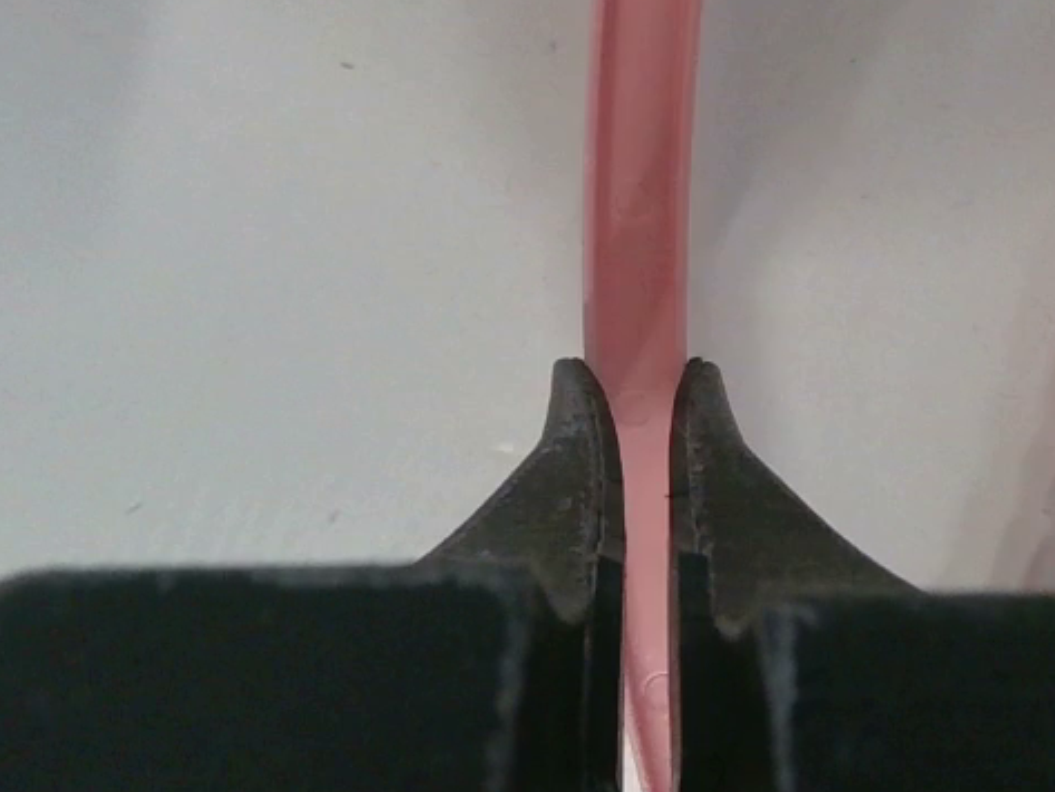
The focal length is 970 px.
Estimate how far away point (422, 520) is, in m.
0.18
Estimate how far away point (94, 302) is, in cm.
17.5
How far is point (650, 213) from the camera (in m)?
0.17
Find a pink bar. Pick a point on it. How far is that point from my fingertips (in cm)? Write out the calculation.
Where the fingertips would meet: pixel (653, 377), depth ≈ 14.9 cm
Pink bar: pixel (647, 68), depth ≈ 16.3 cm
Ahead = object depth - fingertip depth = 16.3 - 14.9 = 1.4 cm
Right of the fingertips ≈ -0.1 cm
Down from the fingertips ≈ -5.1 cm
Straight-line distance = √(ahead² + right² + down²) = √(1.4² + (-0.1)² + (-5.1)²) = 5.3 cm
